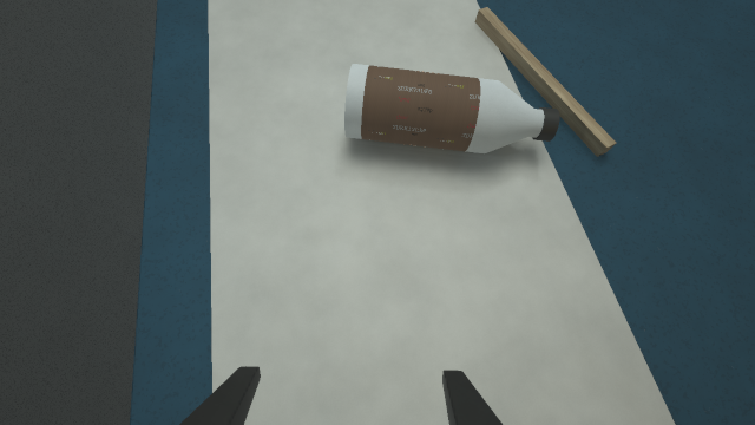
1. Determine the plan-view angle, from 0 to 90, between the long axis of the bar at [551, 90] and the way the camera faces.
33°.
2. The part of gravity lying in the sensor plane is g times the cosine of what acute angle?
65°.
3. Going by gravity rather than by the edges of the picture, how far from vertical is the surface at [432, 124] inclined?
29°.
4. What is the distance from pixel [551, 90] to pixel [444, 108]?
153 millimeters.
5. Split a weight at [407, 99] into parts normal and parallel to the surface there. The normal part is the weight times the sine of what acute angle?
61°.
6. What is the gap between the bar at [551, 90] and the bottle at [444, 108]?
42 millimeters.
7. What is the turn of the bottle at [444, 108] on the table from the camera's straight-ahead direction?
88°.
